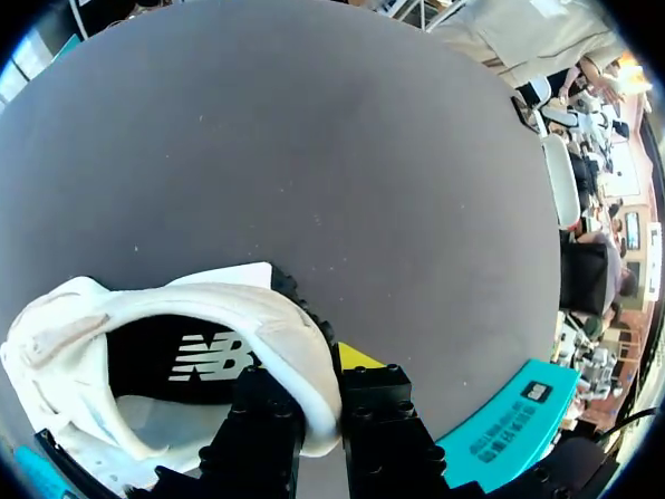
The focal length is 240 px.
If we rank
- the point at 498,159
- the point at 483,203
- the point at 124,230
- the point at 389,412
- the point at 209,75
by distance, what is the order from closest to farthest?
1. the point at 389,412
2. the point at 124,230
3. the point at 209,75
4. the point at 483,203
5. the point at 498,159

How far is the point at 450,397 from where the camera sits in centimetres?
23.2

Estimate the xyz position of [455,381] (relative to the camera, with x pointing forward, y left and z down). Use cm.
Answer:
(23.5, -15.7, 16.4)

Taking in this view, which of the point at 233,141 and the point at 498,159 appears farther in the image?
the point at 498,159

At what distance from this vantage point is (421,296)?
0.212m

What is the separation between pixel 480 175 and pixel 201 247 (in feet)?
1.059

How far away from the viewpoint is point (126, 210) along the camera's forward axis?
126mm

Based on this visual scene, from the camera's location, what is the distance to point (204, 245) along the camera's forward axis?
0.149 metres

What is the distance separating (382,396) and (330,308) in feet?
0.360

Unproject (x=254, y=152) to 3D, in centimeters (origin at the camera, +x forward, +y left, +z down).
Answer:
(16.3, 5.9, -7.4)

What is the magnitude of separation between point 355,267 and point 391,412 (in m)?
0.129

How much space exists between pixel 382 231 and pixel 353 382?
0.140 meters

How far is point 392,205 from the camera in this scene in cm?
20.3

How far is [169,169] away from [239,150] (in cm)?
5.7

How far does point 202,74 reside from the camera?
0.145m

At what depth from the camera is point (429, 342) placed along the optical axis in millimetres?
216

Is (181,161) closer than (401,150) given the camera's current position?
Yes

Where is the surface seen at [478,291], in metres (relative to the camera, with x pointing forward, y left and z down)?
(0.246, -0.178, 0.051)

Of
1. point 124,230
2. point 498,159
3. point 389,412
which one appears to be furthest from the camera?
point 498,159

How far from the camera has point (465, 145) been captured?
0.251m

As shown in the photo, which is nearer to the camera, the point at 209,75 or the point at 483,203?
the point at 209,75

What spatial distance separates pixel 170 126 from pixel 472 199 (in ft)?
1.056

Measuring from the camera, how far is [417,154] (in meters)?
0.218
